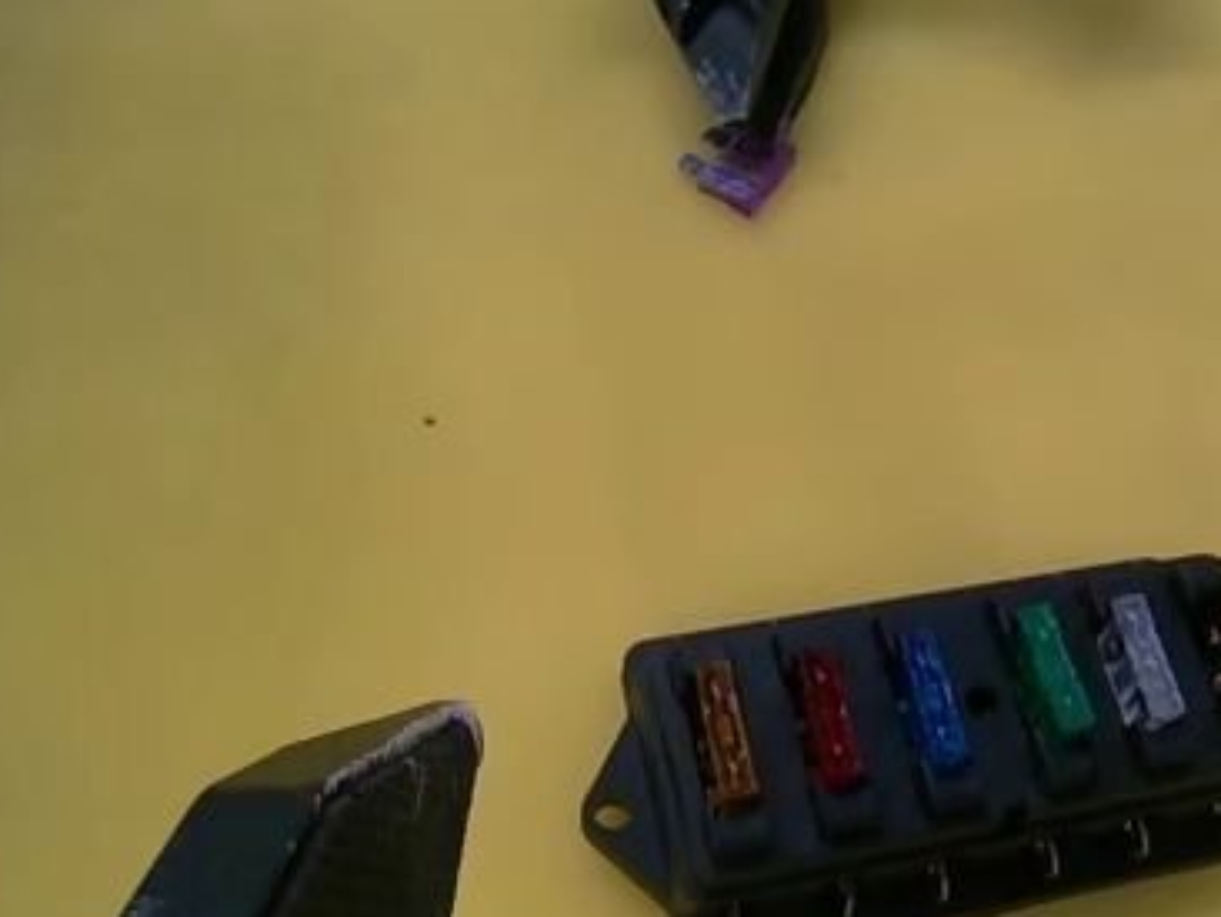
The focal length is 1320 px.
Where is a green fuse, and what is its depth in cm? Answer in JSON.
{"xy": [1052, 691], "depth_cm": 17.7}
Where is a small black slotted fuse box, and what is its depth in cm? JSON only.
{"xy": [852, 775], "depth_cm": 16.8}
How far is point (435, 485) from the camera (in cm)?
21.1
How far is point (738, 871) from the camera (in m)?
0.169
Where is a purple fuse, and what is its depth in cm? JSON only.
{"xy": [742, 168], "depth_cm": 24.4}
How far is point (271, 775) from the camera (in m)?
0.080
